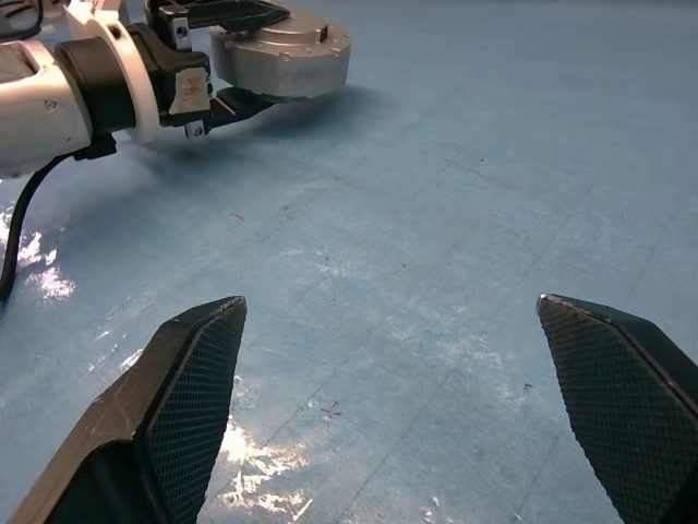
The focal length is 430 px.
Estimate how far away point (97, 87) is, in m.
0.212
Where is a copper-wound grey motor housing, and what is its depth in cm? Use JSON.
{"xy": [295, 59], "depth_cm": 26.0}
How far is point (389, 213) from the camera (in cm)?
21.9
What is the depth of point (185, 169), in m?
0.282
